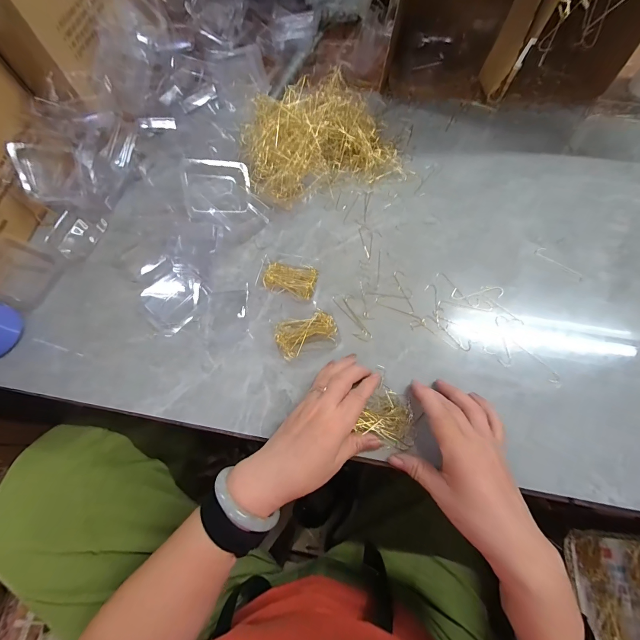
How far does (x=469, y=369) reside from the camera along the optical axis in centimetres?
36.1

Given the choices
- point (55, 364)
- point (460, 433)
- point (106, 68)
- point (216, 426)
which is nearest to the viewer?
point (460, 433)

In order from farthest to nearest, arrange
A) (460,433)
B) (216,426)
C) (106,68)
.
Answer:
(106,68) → (216,426) → (460,433)

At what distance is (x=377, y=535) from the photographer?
483 millimetres

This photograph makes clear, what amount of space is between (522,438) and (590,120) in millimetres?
540

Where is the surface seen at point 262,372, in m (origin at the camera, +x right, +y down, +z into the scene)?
(-0.068, 0.062, 0.374)

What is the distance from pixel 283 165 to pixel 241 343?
25.5 centimetres

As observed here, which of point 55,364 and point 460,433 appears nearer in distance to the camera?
point 460,433

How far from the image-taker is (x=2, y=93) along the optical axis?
1.408ft

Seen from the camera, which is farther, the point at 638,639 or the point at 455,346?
the point at 638,639

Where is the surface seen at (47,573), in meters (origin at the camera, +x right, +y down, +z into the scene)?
(-0.273, 0.255, 0.320)

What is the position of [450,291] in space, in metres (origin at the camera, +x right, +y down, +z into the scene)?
(0.165, -0.036, 0.403)

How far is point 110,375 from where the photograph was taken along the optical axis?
1.267 ft

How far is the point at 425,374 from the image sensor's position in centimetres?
36.3

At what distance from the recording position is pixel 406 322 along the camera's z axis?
39.0 centimetres

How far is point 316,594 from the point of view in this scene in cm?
34.0

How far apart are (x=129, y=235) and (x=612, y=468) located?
650mm

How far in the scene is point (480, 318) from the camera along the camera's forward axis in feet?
1.264

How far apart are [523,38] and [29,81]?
0.711 meters

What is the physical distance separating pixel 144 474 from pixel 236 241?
0.322 m

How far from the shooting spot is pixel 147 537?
35.3 centimetres

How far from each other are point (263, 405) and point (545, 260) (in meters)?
0.403
